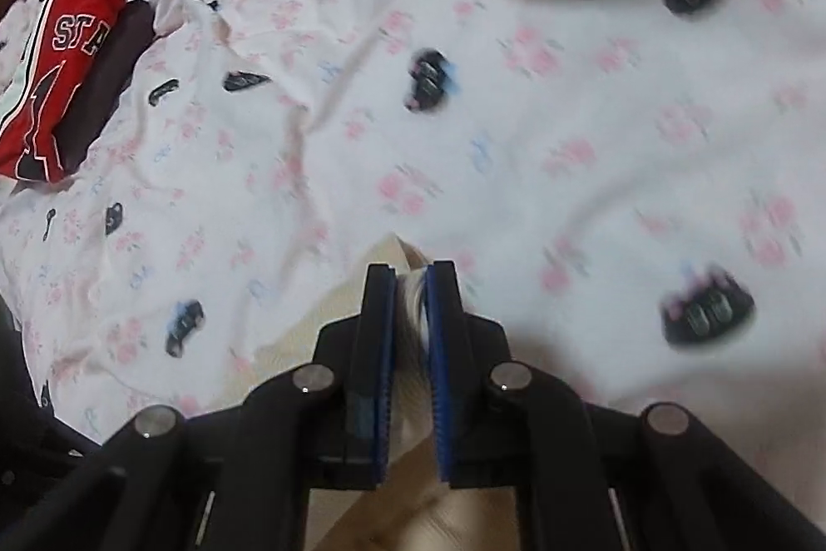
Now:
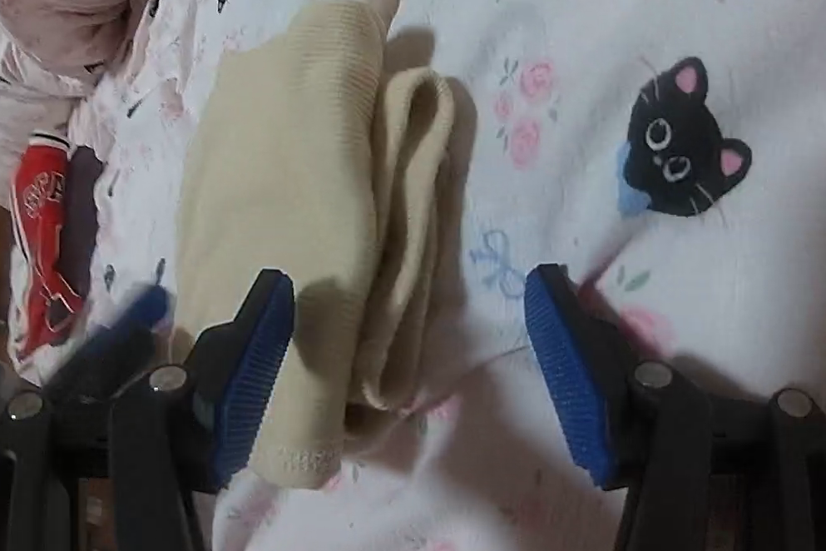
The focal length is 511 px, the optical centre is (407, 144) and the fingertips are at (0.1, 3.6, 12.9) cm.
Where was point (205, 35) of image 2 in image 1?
[375, 103]
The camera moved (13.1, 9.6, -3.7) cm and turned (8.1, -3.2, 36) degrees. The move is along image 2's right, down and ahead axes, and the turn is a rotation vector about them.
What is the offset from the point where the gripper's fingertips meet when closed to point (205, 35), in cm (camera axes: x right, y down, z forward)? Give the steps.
Match in image 1: (375, 103)
Lens distortion: too large to triangulate
Estimated depth ≈ 30.8 cm
Right of the camera ≈ -13.1 cm
Down from the camera ≈ -7.1 cm
From the fingertips = (right, down, depth) − fingertips = (-13.1, -7.1, 30.8) − (0.1, 3.6, 12.9) = (-13.2, -10.7, 17.9) cm
If I closed now, would that point be between the fingertips? no
